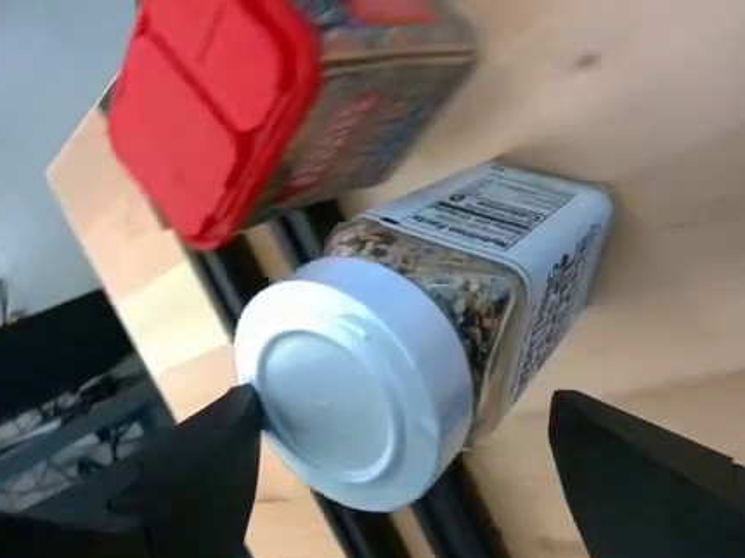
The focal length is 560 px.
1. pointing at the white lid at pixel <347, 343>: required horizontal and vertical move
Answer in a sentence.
Pointing the fingers straight at the white lid at pixel <347, 343> calls for a shift of 9 millimetres left and 21 millimetres up.
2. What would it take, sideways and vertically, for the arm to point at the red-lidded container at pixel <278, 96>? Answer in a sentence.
For a straight-on approach to the red-lidded container at pixel <278, 96>, shift the end effector 23 millimetres left and 59 millimetres up.
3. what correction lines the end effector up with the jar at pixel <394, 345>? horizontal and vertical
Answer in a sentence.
The in-plane displacement between the gripper axis and the jar at pixel <394, 345> amounts to 2 millimetres left and 22 millimetres up.
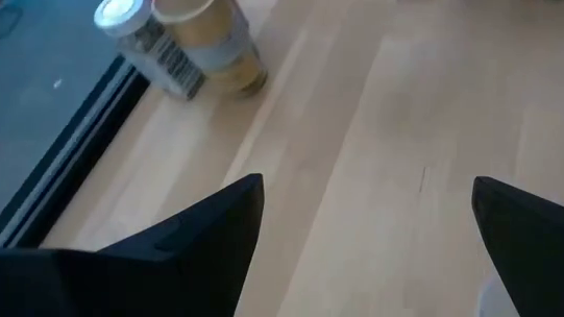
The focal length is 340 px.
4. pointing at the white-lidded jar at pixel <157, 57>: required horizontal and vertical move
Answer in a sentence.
Pointing the fingers straight at the white-lidded jar at pixel <157, 57> calls for a shift of 169 millimetres left and 15 millimetres up.
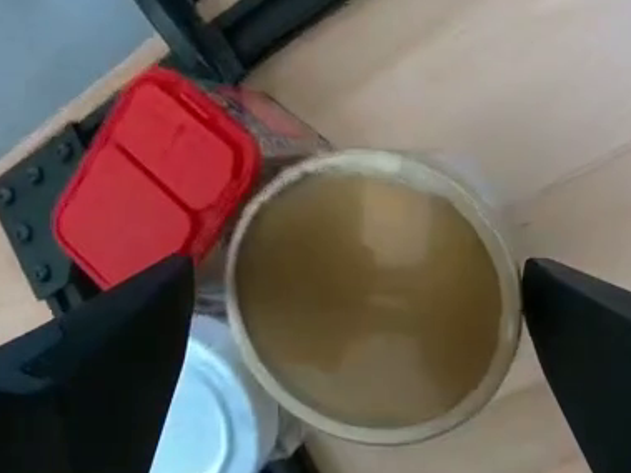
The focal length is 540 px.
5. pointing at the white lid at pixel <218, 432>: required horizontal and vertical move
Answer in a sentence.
Pointing the fingers straight at the white lid at pixel <218, 432> calls for a shift of 27 millimetres left and 37 millimetres down.
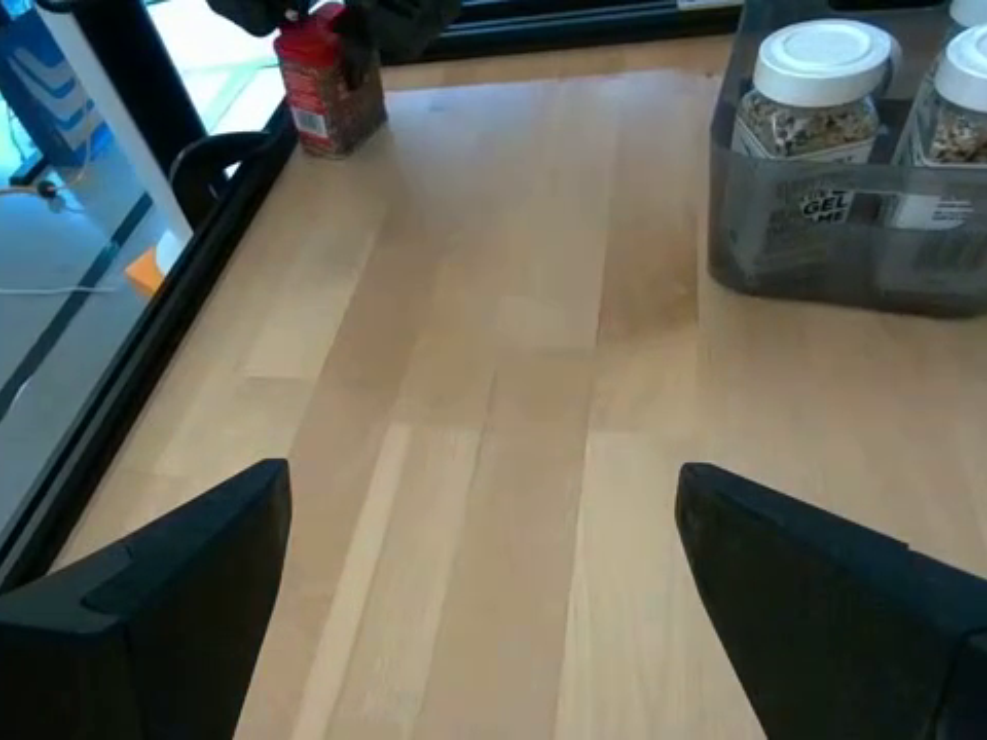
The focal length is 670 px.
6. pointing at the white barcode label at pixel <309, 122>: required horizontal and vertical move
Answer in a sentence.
Pointing the fingers straight at the white barcode label at pixel <309, 122> calls for a shift of 81 millimetres left and 64 millimetres up.
